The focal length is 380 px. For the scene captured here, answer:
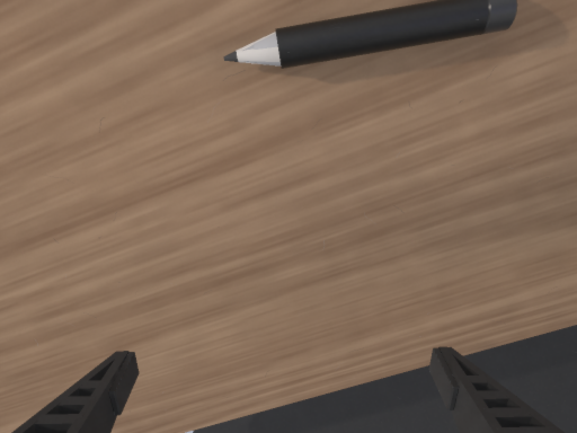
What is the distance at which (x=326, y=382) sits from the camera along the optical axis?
0.989 feet

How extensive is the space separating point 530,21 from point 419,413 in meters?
0.51

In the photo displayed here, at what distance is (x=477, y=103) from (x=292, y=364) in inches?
8.42

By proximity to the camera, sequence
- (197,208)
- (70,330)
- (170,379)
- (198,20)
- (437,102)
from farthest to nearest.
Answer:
(170,379) > (70,330) > (197,208) > (437,102) > (198,20)

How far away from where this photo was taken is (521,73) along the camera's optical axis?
0.18 m

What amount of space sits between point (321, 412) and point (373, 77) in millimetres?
540

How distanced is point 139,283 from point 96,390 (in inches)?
4.89

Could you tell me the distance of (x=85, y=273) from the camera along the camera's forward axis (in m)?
0.23

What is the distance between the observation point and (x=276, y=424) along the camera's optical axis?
594 millimetres

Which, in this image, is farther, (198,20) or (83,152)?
(83,152)

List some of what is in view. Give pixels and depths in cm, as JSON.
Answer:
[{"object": "marker", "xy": [378, 32], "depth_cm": 15.7}]

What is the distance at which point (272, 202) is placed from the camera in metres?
0.21

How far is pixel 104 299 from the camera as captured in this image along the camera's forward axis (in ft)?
0.81

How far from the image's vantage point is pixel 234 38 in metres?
0.17

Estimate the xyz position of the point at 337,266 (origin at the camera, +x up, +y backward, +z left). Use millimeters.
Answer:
(-31, -241, -31)

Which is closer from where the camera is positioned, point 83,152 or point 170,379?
point 83,152

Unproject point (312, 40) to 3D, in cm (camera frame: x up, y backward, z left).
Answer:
(7.2, -15.8, -1.0)

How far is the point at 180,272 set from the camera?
23.8cm
